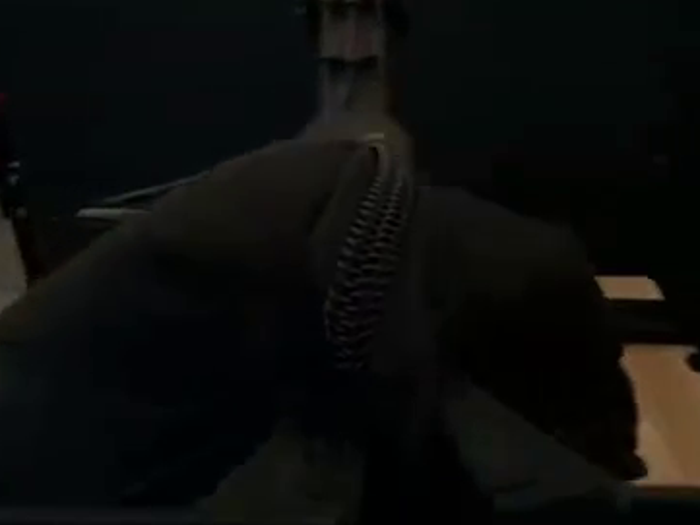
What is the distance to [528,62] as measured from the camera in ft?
2.97

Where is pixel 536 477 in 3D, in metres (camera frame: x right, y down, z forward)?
(0.018, 0.021, 0.061)

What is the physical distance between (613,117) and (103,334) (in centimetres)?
90.5

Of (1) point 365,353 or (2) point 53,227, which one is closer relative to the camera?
(1) point 365,353

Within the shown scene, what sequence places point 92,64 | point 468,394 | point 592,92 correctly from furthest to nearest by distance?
1. point 92,64
2. point 592,92
3. point 468,394

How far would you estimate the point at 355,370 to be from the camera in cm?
8.9

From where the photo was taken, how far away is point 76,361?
4.14 inches

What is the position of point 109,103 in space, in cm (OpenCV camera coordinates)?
(-54.9, -36.2, 139.6)

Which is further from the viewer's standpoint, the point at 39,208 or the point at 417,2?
the point at 39,208

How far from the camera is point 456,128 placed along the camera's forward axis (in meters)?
0.95

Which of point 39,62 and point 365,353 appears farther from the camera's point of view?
point 39,62

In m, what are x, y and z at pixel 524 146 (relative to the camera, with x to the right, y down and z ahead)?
(0.253, -0.170, 0.932)

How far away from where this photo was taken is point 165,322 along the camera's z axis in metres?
0.10

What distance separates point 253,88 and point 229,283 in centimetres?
127.6

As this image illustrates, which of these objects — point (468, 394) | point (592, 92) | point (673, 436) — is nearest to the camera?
point (468, 394)

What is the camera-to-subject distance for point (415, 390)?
85mm

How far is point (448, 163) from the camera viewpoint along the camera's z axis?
969 millimetres

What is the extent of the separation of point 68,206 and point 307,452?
162.7 centimetres

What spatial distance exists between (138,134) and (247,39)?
1.135 ft

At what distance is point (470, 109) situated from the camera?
943mm

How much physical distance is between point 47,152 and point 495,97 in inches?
43.16

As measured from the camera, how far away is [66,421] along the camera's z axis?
10.4 centimetres
